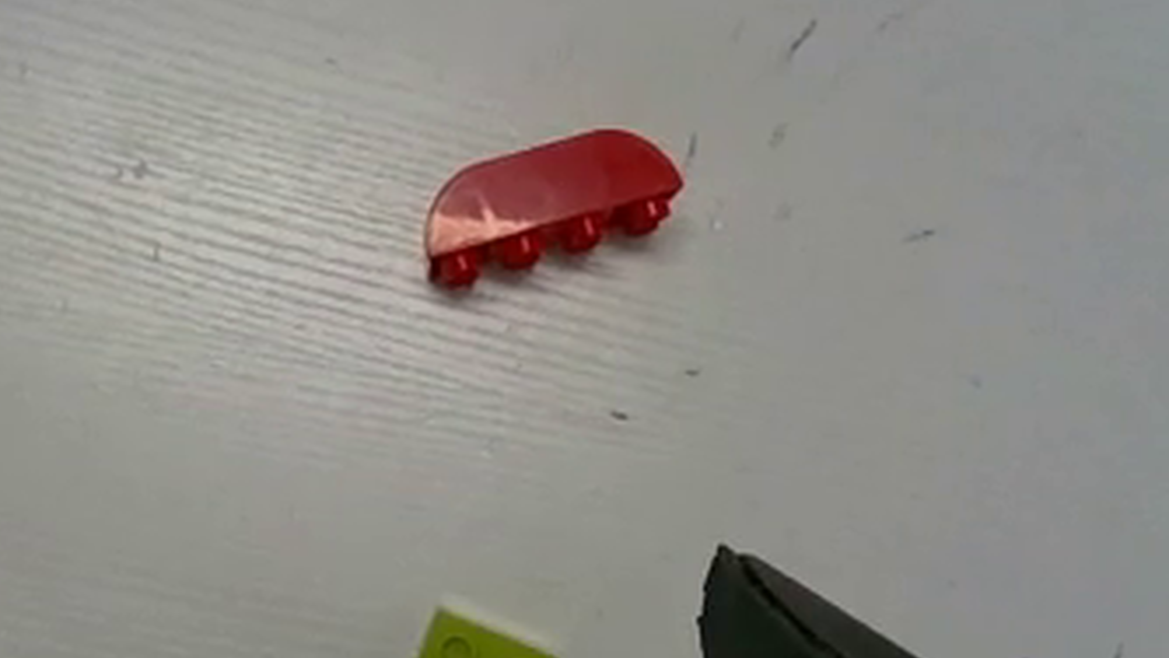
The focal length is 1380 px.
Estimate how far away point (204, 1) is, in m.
0.362
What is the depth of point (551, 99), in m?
0.359
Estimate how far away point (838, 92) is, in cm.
35.8
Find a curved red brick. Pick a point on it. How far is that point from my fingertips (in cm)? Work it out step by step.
Where the fingertips would meet: pixel (334, 583), depth ~ 14.9 cm
Curved red brick: pixel (551, 197), depth ~ 32.8 cm
Ahead = object depth - fingertip depth = 32.8 - 14.9 = 17.9 cm
Right of the fingertips ~ 4.4 cm
Down from the fingertips ~ -7.2 cm
Total distance = sqrt(ahead**2 + right**2 + down**2) = sqrt(17.9**2 + 4.4**2 + (-7.2)**2) = 19.8 cm
